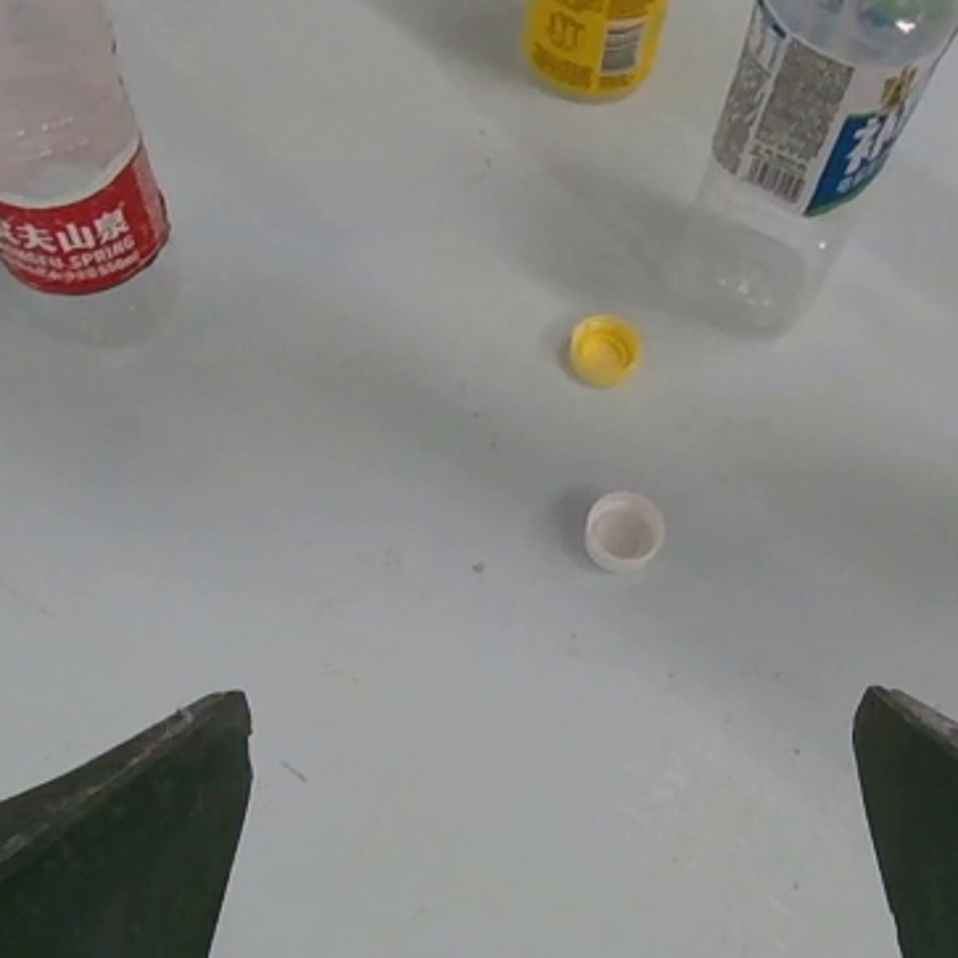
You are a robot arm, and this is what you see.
How wide must the gripper open to fit around the white cap at (624,521)?
a) 3.1 cm
b) 1.7 cm
c) 0.9 cm

a) 3.1 cm

What's the actual width across the round yellow cap at (605,349)?
a) 3.0 cm
b) 5.4 cm
c) 9.6 cm

a) 3.0 cm

In this picture, how far from the camera is the round yellow cap at (605,349)?
a) 91.9 cm
b) 45.5 cm

b) 45.5 cm

